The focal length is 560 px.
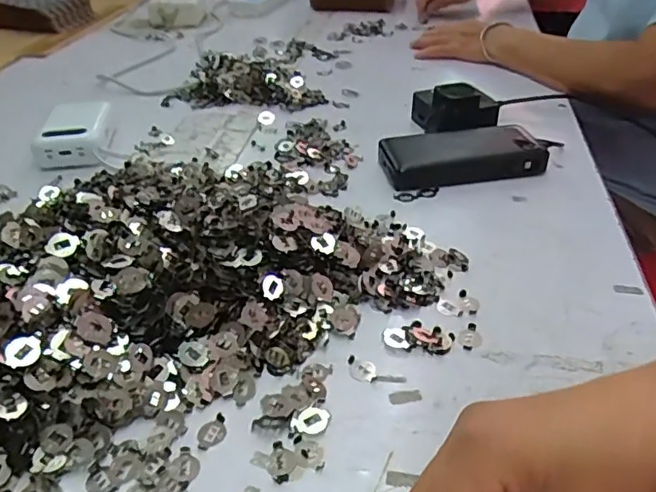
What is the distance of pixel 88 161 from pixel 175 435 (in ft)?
1.185

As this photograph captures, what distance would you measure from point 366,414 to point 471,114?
15.25 inches

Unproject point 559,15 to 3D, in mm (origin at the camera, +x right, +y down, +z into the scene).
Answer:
(692, -690, 1666)

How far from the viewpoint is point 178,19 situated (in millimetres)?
1013

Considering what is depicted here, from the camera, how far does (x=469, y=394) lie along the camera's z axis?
34.5 centimetres

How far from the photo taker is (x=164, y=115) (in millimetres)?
690

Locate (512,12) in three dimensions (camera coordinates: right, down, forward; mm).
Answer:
(363, -459, 1093)

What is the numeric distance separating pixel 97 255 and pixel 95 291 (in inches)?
1.21

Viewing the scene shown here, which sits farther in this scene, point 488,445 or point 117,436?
point 117,436

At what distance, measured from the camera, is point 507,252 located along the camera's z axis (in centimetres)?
45.2

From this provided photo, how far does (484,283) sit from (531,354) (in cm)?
7.1

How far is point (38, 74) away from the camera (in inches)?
31.98

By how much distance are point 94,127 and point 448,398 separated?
466mm

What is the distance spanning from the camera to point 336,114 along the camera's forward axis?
27.39 inches

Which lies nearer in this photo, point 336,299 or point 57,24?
point 336,299

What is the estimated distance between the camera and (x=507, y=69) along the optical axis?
78.4cm

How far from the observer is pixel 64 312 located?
13.32 inches

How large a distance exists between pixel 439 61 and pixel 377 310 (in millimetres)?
557

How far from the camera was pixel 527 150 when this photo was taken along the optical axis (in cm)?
54.2

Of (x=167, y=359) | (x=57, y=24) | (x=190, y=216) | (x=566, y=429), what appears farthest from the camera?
(x=57, y=24)

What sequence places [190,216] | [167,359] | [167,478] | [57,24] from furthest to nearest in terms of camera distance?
[57,24]
[190,216]
[167,359]
[167,478]

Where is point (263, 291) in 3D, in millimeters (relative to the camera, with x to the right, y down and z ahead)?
(-44, 31, 382)

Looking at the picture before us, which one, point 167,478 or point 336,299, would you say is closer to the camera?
point 167,478
